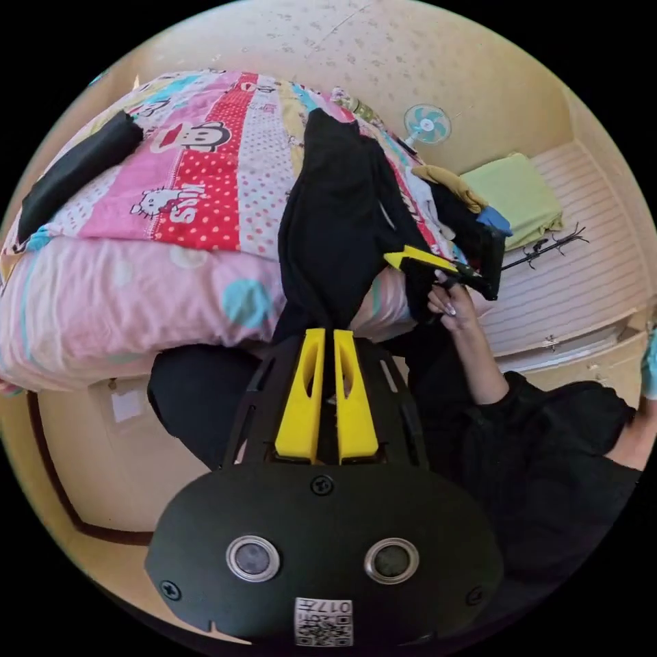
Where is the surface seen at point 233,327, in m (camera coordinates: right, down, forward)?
(-0.121, -0.011, 0.220)

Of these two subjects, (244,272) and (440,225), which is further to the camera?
(440,225)

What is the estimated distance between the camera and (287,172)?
29.0 centimetres

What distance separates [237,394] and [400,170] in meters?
1.052

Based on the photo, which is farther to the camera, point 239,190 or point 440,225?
point 440,225

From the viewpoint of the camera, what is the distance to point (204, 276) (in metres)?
0.190

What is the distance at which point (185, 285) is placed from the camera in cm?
17.5

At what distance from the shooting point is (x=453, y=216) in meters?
0.611

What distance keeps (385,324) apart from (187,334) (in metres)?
0.362

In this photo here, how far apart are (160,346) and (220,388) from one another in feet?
0.312

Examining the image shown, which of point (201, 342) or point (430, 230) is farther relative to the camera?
point (430, 230)

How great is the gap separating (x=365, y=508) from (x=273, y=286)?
0.239 meters

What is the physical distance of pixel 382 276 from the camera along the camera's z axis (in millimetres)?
344

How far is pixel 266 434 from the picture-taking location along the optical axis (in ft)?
0.211

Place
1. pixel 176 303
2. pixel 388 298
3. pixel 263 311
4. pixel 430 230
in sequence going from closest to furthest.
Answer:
pixel 176 303
pixel 263 311
pixel 388 298
pixel 430 230

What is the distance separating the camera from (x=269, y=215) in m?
0.243

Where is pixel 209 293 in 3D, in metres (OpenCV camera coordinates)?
(-0.141, -0.050, 0.194)

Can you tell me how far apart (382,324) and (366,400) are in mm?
343

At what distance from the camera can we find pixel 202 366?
0.202 m

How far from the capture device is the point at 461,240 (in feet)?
2.321

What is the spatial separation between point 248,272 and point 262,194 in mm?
148

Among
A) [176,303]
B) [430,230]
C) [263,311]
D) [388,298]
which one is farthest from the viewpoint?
[430,230]

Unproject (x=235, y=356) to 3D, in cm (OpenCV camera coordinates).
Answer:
(-12.8, 2.6, 23.8)
